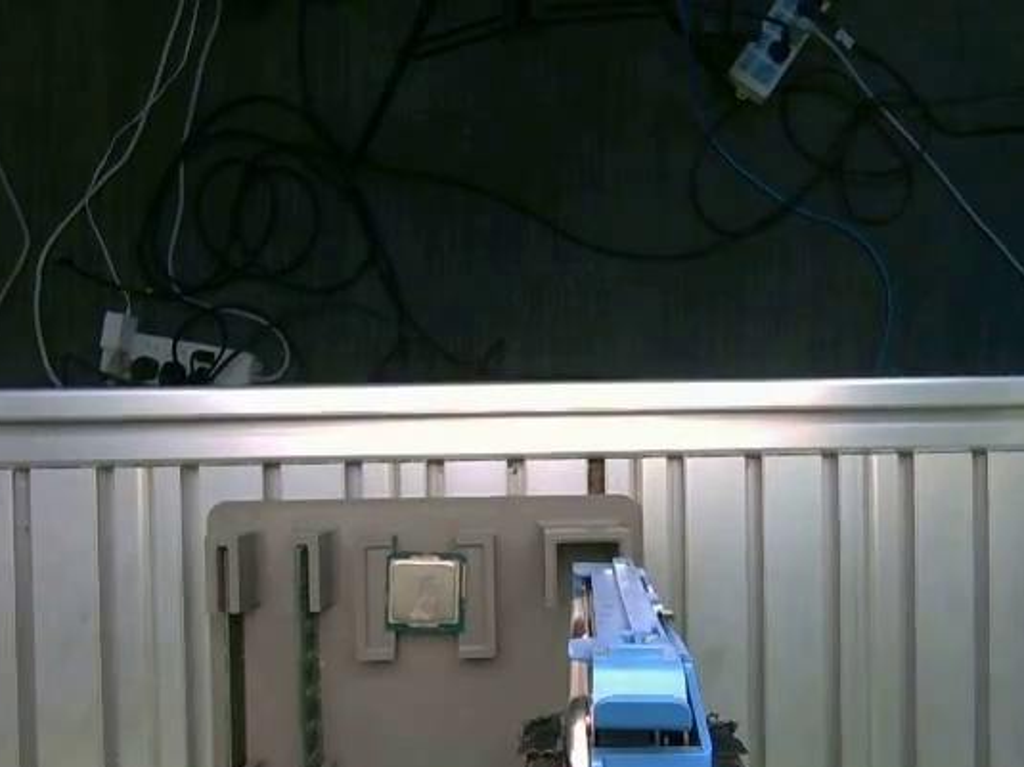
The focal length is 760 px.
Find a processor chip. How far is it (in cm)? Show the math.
Pixel: (425, 582)
Edge pixels: (387, 593), (462, 593)
Apparent size = 462 - 387 = 75 px
True size ~ 3.5 cm
Depth = focal length * true size / apparent size = 760 * 3.5 / 75 = 35.5 cm
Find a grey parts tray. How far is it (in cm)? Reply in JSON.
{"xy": [393, 632], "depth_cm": 35.6}
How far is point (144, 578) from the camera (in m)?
0.364
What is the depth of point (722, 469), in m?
0.381
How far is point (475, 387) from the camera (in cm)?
37.2
